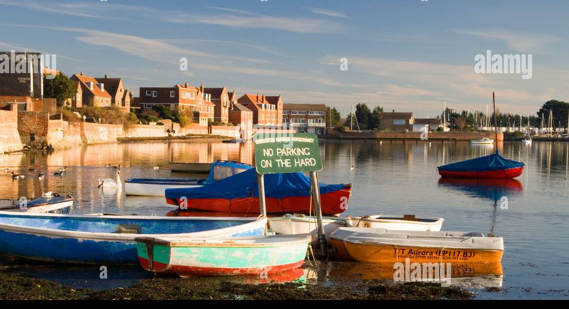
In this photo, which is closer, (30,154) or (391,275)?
(391,275)

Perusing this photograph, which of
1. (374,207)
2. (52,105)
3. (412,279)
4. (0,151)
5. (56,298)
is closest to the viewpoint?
(56,298)

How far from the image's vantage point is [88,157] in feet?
181

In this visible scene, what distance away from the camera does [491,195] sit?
34396mm

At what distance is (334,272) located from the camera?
14317mm

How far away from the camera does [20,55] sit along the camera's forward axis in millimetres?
75200

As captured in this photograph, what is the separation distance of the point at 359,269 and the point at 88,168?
32.3 meters

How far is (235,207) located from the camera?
22.8m

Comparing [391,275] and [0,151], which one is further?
[0,151]

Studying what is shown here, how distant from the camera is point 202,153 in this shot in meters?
71.6

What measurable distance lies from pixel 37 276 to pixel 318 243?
7172 millimetres

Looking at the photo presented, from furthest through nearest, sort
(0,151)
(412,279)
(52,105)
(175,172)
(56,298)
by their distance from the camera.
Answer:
(52,105) → (0,151) → (175,172) → (412,279) → (56,298)

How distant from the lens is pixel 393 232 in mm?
15895

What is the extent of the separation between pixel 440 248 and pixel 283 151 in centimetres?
452

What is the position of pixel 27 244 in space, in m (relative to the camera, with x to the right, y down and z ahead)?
(-5.97, 2.09, 13.74)

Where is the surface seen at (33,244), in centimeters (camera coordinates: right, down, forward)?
(-583, 210, 1372)

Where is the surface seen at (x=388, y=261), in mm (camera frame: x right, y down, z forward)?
(2594, 2664, 15030)

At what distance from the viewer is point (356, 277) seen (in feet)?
45.3

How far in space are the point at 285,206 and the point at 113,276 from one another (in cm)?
1026

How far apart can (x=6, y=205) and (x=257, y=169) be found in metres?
7.69

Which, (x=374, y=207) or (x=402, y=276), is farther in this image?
(x=374, y=207)

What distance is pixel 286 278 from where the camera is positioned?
44.1 ft
